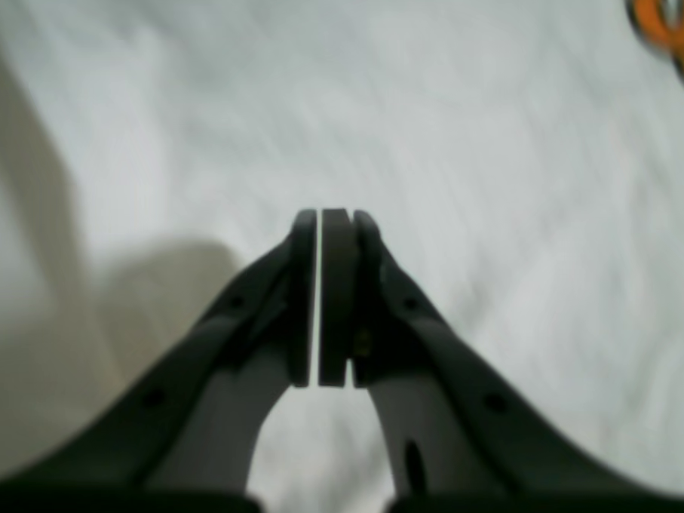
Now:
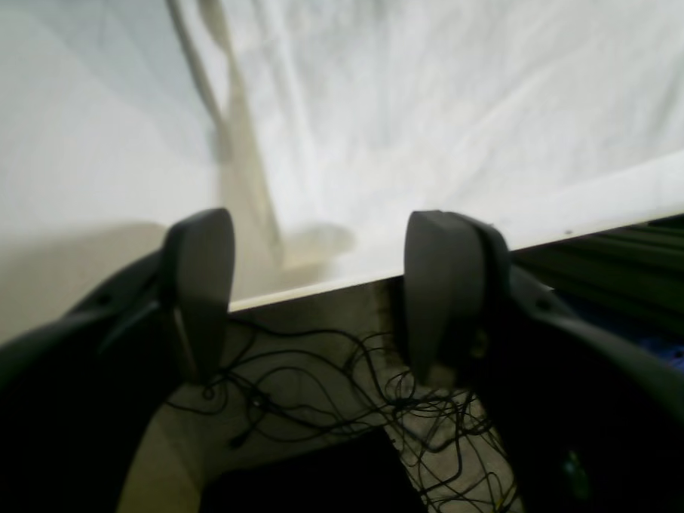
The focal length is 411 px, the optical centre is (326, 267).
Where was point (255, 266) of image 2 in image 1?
out of view
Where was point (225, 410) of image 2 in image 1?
out of view
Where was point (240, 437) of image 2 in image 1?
out of view
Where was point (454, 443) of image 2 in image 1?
out of view
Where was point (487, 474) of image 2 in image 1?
out of view
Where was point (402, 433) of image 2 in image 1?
out of view
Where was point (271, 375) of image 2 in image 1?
out of view
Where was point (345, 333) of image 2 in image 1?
out of view
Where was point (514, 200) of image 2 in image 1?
out of view
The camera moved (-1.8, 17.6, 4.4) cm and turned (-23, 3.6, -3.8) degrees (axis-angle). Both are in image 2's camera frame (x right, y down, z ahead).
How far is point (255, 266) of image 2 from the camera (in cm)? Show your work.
In image 1: out of view, so can't triangulate
Depth by eye ≈ 13.9 cm
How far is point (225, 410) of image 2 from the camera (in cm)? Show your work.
In image 1: out of view, so can't triangulate
Depth by eye ≈ 94.7 cm
